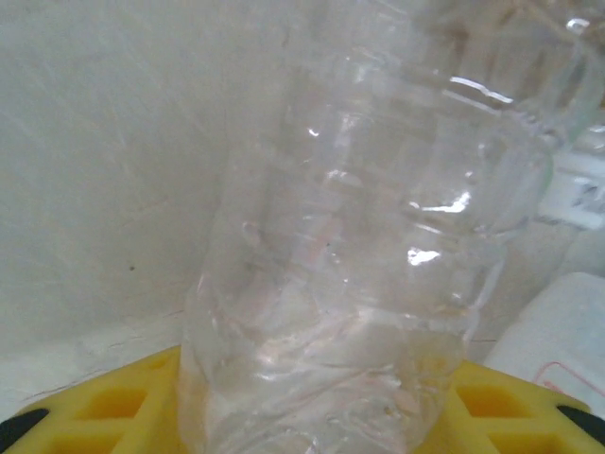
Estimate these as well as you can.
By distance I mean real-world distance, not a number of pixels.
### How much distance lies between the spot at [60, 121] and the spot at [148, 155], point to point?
About 2.3 centimetres apart.

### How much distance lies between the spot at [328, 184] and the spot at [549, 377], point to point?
About 8.4 centimetres apart.

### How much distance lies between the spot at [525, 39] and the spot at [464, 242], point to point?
About 7.9 centimetres apart.

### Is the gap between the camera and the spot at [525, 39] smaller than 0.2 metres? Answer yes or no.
Yes

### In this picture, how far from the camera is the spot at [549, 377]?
Approximately 10.1 centimetres.

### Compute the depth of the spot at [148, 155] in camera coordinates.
I'd estimate 10.5 centimetres.

